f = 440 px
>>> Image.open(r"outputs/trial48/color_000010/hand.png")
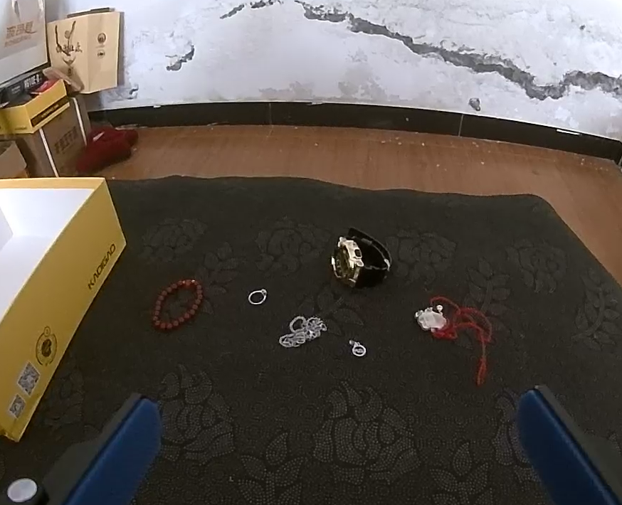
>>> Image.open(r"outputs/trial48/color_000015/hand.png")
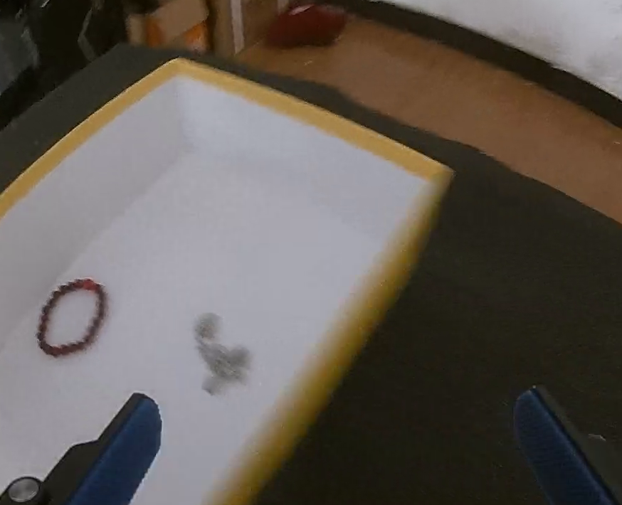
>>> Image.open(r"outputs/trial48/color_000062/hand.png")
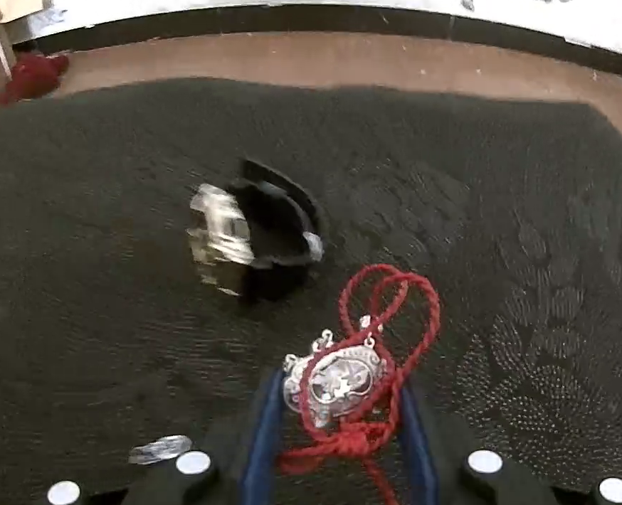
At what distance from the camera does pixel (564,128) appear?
31.6 cm

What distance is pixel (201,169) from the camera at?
27.9 cm

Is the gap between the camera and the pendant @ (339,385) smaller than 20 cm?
yes

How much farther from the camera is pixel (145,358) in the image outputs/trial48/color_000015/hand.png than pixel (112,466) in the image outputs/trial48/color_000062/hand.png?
13.0 cm

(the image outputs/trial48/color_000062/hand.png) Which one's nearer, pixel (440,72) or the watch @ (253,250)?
the watch @ (253,250)

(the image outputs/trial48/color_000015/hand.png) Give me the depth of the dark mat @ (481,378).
29.4 cm

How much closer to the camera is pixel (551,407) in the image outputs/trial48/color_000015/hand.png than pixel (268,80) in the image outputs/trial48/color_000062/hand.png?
109.9 cm

